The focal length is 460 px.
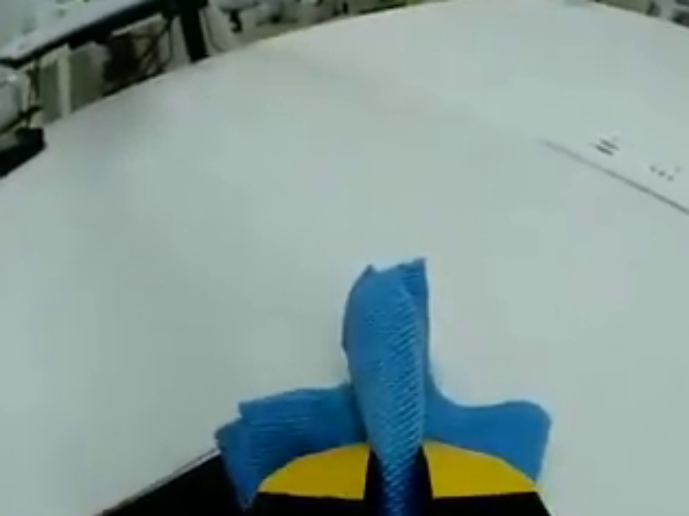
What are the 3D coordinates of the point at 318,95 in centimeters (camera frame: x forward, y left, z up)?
(38.5, 2.4, 14.2)

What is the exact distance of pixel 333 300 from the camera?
193 mm

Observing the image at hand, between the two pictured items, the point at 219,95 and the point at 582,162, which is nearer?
the point at 582,162

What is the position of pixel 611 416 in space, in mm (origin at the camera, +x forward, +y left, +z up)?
(131, -89, -55)

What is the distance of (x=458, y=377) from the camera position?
0.155 meters

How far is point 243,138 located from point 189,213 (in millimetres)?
97

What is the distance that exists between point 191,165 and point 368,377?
0.243m

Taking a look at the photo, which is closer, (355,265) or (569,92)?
(355,265)

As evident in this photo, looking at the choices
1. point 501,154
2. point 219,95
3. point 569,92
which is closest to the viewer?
point 501,154

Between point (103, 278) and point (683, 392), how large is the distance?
0.271 m

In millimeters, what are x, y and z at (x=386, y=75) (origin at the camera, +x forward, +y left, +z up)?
(408, -38, 171)

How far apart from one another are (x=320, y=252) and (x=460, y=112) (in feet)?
0.579

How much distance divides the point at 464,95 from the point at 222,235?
22.9 centimetres

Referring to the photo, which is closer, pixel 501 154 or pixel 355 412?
pixel 355 412

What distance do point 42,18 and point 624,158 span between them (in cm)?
278.0

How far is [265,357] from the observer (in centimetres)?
17.4

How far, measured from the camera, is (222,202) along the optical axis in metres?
0.266

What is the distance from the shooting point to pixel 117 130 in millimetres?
403

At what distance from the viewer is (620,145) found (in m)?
0.264

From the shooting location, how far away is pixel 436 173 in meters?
0.260

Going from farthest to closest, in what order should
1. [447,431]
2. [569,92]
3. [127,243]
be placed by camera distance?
1. [569,92]
2. [127,243]
3. [447,431]

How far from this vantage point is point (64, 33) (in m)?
0.431

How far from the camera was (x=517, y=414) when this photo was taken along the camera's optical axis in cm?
11.8
